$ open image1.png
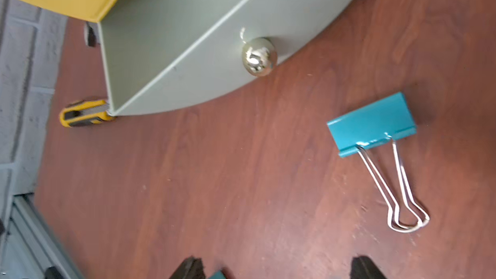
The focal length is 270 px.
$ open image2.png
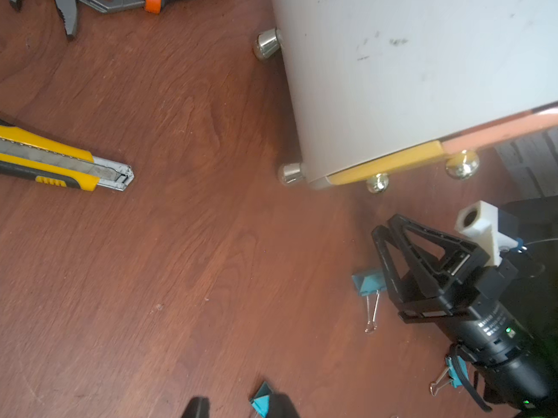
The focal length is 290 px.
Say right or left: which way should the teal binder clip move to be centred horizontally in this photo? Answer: Left
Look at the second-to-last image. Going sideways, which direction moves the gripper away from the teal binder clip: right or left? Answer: Left
